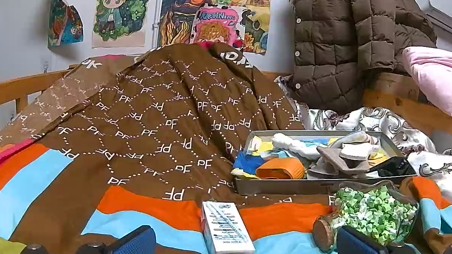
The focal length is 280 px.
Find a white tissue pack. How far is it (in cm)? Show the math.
Location: (227, 233)
Edge pixels: (205, 241), (247, 230)
Size in the image = √((247 - 205)² + (241 - 230)²) = 43 px
Actual size ≈ 5.8 cm
Distance from the camera = focal length × actual size / size in the image = 280 × 5.8 / 43 = 37.8 cm
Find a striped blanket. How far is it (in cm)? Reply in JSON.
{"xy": [36, 186], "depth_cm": 29.2}
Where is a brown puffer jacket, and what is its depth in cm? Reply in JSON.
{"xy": [351, 29], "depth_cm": 90.6}
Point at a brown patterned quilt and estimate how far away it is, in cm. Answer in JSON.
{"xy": [167, 119], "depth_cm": 67.7}
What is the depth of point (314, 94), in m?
1.017
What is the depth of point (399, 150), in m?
0.591
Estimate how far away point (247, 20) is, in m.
1.244
